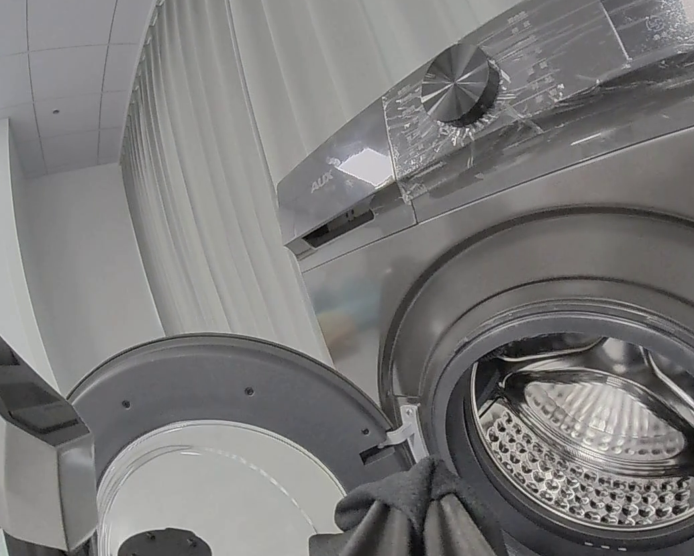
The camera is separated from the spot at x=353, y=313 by 39 centimeters.
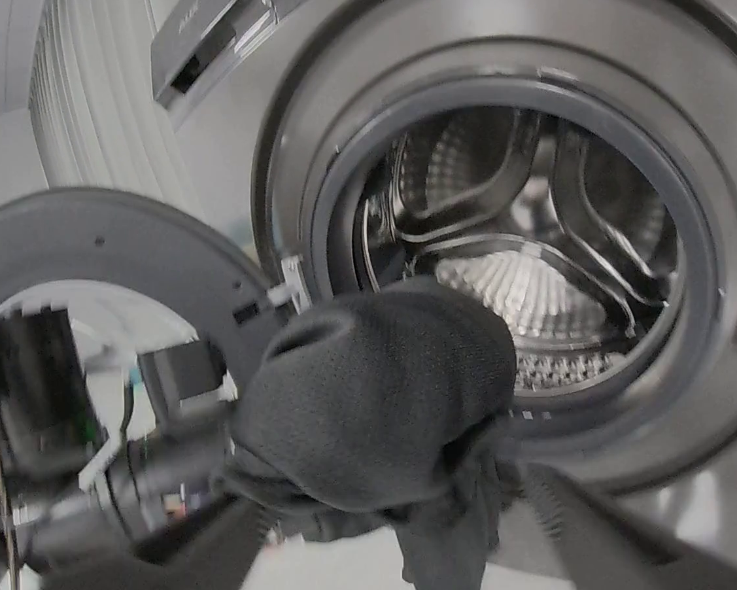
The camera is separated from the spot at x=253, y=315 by 31 centimeters.
